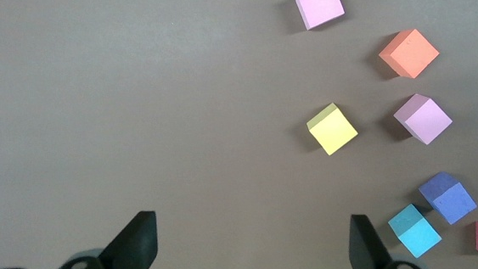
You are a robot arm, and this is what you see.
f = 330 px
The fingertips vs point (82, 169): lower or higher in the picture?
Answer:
The fingertips are lower in the picture.
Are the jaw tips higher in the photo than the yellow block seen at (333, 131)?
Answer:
No.
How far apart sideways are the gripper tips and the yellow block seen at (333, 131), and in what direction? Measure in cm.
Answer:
It comes to 11 cm to the right.
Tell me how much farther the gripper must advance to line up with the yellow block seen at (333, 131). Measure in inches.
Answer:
Roughly 16 in ahead of the tips.
